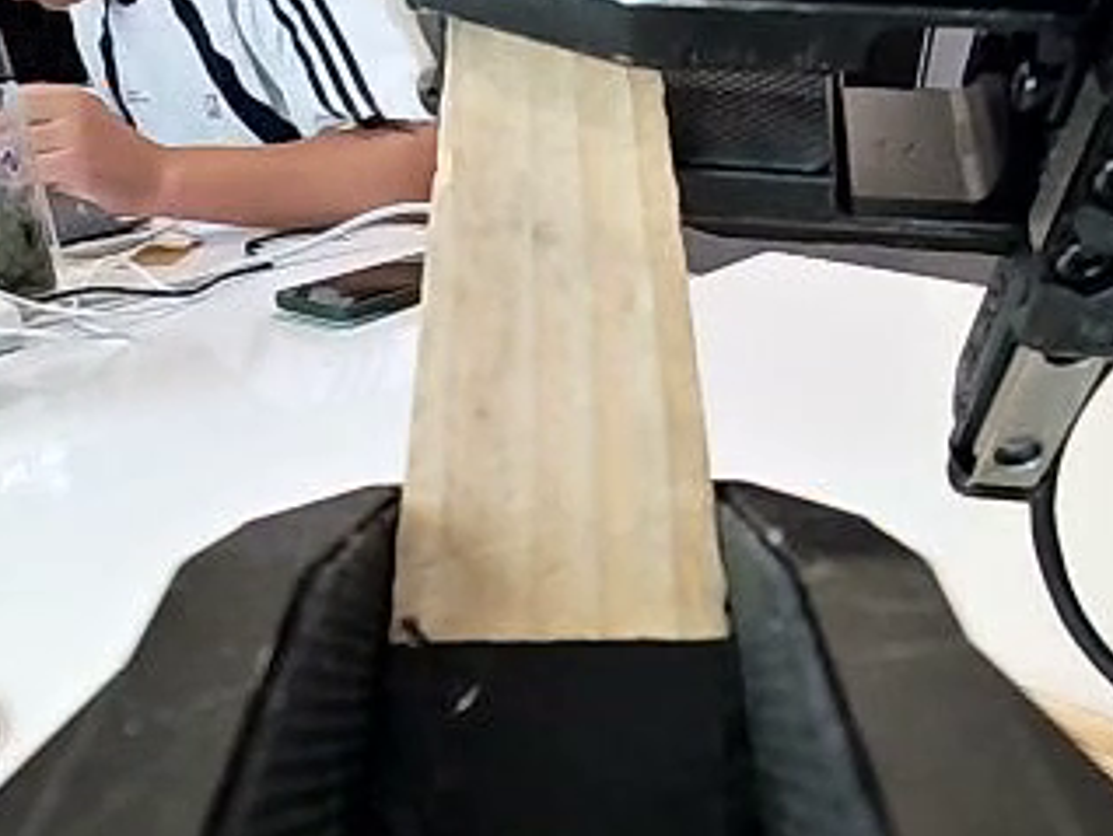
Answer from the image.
Edge to edge, the wooden plank near column 558, row 522 spans 26 mm.
The image puts the wooden plank near column 558, row 522 at a depth of 90 mm.
